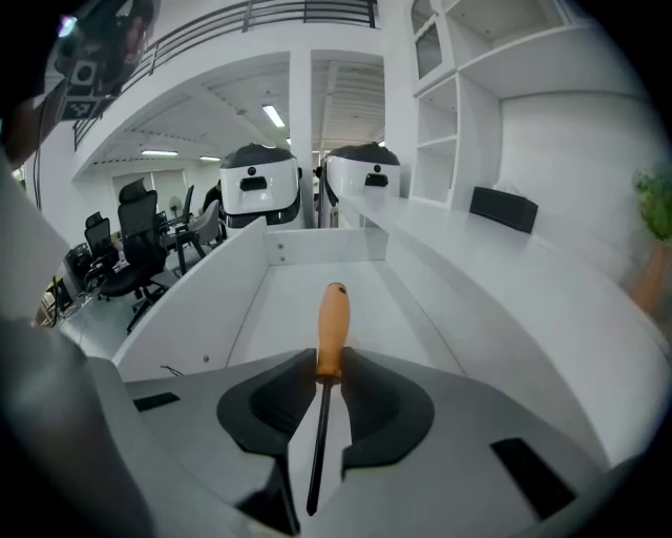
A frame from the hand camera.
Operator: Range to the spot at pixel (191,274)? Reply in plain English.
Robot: The estimated depth of the spot at pixel (191,274) from the camera is 12.1 centimeters.
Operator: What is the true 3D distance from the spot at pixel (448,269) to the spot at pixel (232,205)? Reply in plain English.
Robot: The straight-line distance between the spot at pixel (448,269) and the spot at pixel (232,205) is 116.3 centimeters.
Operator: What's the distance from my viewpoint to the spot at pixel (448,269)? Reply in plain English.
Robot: From the viewpoint of this photo, the spot at pixel (448,269) is 10.6 centimeters away.
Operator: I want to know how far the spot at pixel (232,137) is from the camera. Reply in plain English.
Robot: The z-distance from the camera to the spot at pixel (232,137) is 311.4 centimeters.
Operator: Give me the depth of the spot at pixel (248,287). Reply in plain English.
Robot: The camera is separated from the spot at pixel (248,287) by 25.0 centimeters.
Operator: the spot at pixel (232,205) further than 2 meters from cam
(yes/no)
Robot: No
